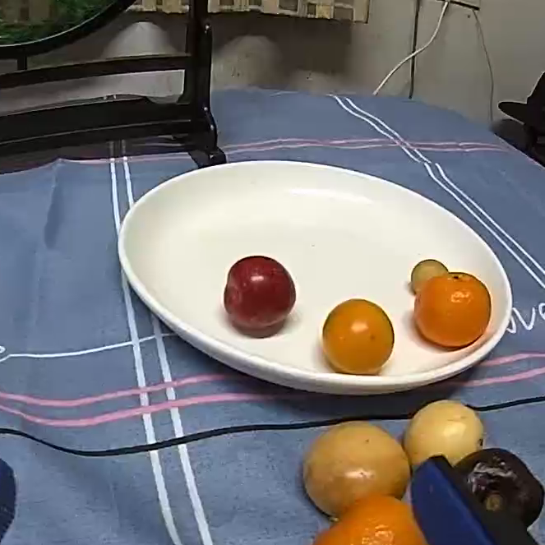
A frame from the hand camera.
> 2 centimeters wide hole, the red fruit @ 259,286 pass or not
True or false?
False
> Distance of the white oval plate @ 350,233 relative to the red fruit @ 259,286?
14.8 centimeters
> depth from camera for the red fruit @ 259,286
26.2 centimeters
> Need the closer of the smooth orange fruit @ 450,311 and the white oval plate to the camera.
The smooth orange fruit
